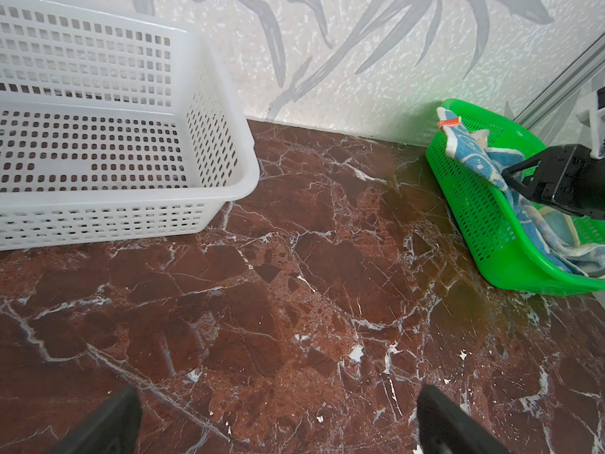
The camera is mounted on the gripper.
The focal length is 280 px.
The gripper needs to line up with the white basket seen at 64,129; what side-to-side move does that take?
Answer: Left: 25.3 cm
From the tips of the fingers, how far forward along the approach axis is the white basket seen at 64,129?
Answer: 30.0 cm
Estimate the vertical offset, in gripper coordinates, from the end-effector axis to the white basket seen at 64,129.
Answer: Up: 5.0 cm
